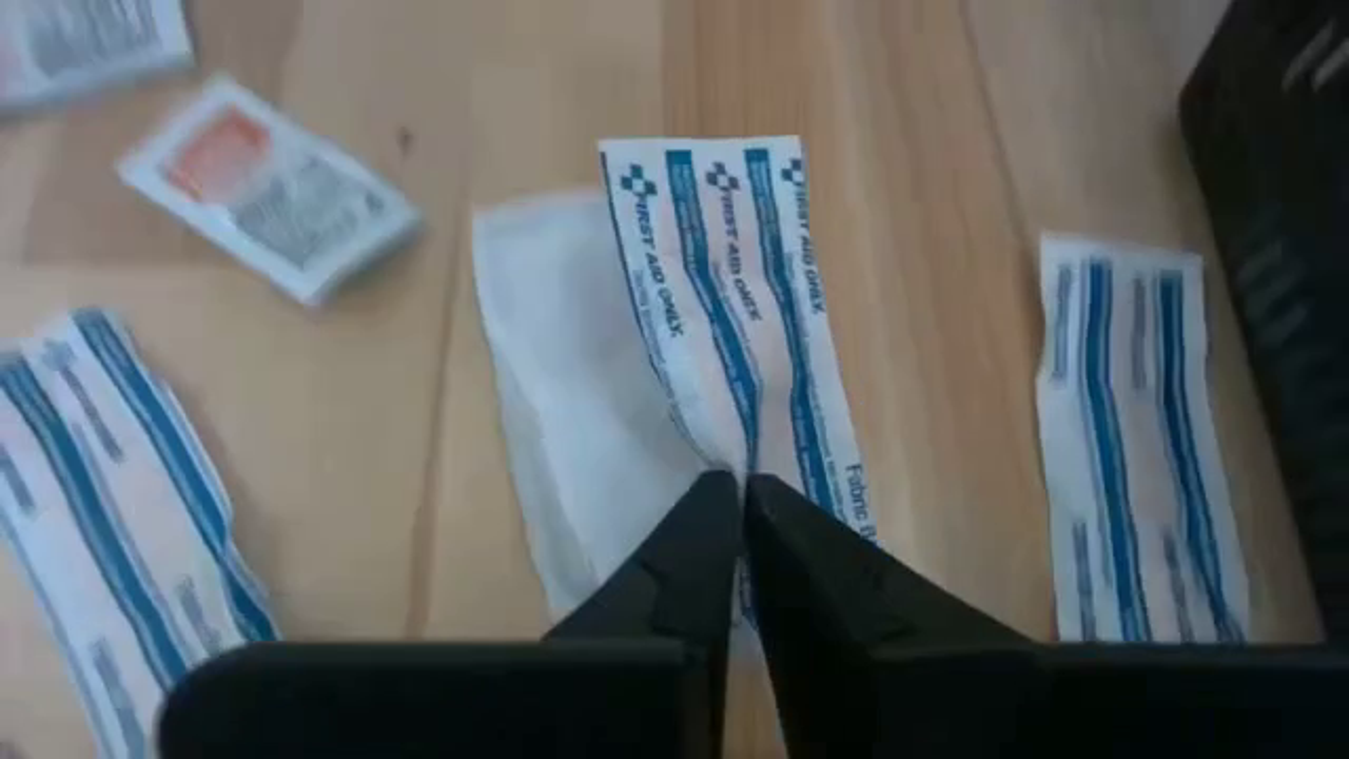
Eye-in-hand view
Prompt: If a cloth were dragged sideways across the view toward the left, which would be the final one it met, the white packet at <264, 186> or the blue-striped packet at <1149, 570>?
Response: the white packet

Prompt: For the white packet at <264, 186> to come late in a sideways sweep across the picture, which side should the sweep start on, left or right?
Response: right

